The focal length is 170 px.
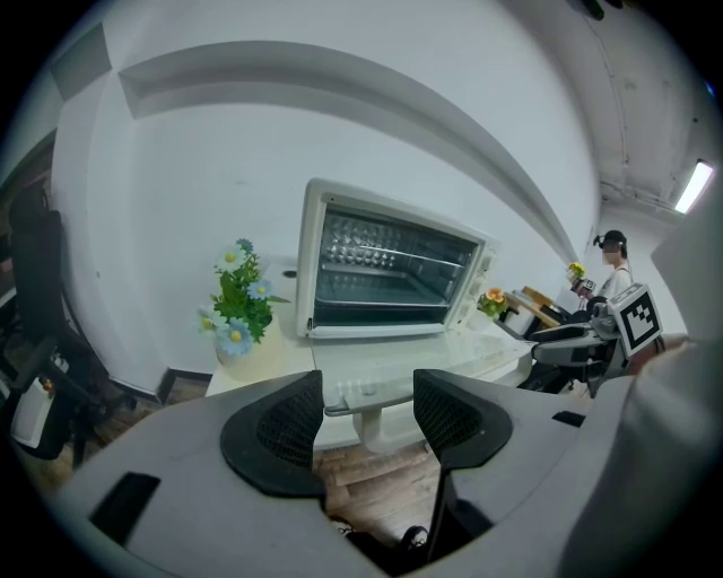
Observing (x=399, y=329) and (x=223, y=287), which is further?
(x=399, y=329)

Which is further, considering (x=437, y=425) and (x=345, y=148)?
(x=345, y=148)

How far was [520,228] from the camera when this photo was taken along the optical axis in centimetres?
95.9

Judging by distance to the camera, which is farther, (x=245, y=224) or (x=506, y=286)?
(x=506, y=286)

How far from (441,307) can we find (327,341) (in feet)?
0.87

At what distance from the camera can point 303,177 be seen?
0.50 m

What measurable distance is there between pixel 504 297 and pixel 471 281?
0.18 m

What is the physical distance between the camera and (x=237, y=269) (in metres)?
0.16

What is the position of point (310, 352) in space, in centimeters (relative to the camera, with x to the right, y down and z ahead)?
(-10.0, 11.6, 28.8)

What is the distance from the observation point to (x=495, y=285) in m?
1.12

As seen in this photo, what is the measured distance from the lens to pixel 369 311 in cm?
33.7

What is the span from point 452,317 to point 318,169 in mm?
619

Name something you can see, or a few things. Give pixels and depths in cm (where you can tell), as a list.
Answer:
- white toaster oven (390, 272): 52.5 cm
- handle (364, 397)

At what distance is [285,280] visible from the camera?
1.683ft

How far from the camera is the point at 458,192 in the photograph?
69.9 centimetres

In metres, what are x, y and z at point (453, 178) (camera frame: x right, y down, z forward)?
(0.405, -0.507, 0.661)

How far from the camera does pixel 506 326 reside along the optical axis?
567 millimetres

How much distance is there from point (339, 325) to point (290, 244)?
427 mm
